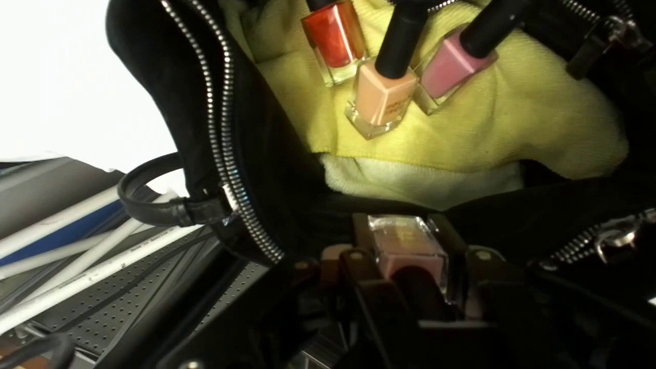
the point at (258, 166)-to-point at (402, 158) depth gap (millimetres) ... 71
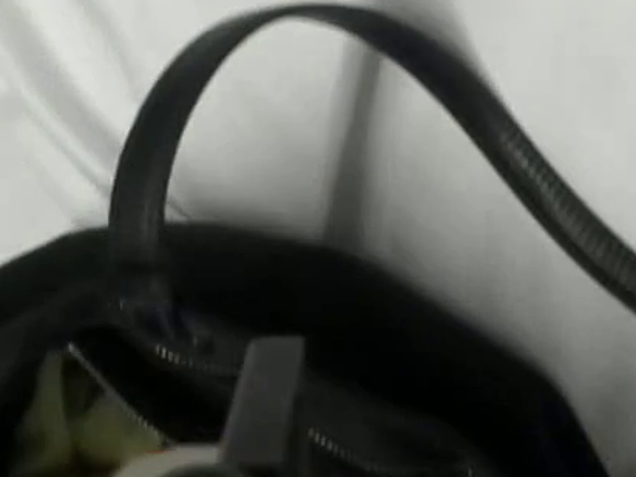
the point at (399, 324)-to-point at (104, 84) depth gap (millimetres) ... 63
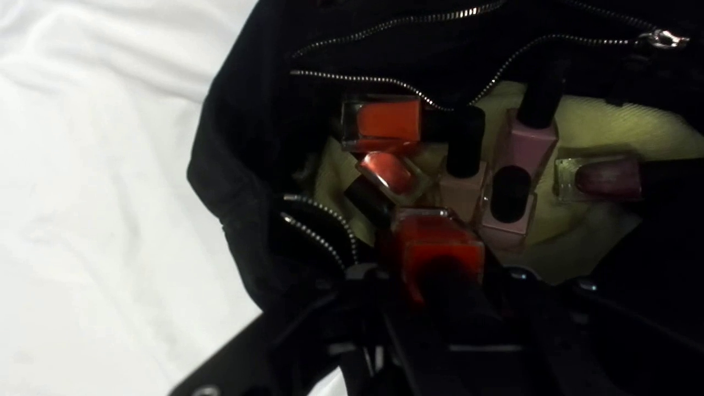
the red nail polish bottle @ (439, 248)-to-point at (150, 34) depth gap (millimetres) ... 142
